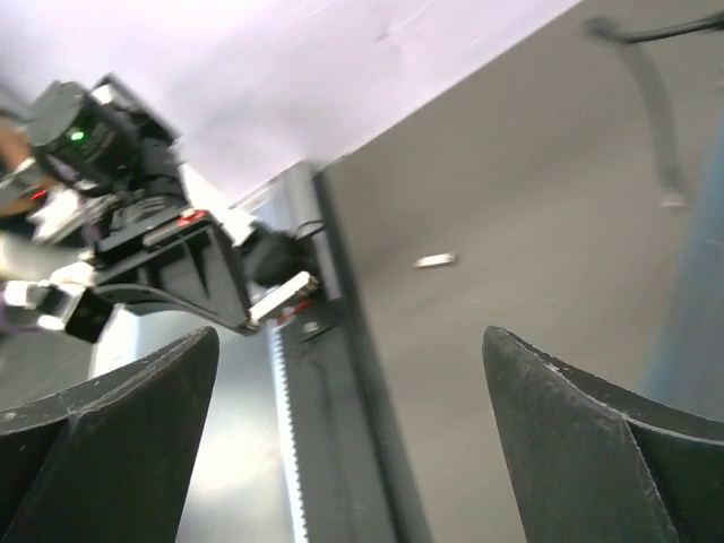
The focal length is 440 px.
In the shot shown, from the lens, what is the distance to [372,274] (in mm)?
675

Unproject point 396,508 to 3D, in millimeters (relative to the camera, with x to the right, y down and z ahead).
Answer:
(40, 266, 501)

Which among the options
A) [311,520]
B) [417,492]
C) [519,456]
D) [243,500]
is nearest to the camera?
[519,456]

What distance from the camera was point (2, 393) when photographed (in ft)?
3.651

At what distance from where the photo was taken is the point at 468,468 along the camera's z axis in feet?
1.571

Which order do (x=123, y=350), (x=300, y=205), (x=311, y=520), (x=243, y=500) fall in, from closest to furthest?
1. (x=311, y=520)
2. (x=243, y=500)
3. (x=300, y=205)
4. (x=123, y=350)

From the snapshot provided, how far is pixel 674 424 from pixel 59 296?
39.2 centimetres

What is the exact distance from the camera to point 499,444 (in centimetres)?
47.5

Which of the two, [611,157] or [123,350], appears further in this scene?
[123,350]

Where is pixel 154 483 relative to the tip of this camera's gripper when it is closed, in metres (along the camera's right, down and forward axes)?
(-0.044, 0.028, -0.048)

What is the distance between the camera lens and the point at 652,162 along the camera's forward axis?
0.529 metres

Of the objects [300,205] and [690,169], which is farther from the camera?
[300,205]

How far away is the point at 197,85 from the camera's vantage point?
0.758 meters

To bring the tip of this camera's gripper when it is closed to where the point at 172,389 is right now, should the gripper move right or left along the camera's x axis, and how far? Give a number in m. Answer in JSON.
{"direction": "left", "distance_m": 0.044}

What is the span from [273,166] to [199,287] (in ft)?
2.124

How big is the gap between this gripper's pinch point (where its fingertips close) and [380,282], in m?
0.512

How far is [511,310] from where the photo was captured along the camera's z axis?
0.535 metres

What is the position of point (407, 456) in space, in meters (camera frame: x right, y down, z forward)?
(0.054, 0.213, 0.520)

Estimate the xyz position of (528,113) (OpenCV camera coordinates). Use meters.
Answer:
(0.251, -0.243, 0.663)

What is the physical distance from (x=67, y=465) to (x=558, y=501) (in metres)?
0.094

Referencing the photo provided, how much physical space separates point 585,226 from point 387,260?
27.3cm

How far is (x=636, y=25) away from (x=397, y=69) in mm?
377

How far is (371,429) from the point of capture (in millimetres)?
560

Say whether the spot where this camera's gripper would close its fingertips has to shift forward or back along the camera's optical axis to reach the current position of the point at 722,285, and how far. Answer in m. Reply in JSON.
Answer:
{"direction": "forward", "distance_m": 0.023}

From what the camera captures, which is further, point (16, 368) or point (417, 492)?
point (16, 368)

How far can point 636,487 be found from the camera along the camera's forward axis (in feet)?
0.223

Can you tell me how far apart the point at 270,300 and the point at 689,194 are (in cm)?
47.8
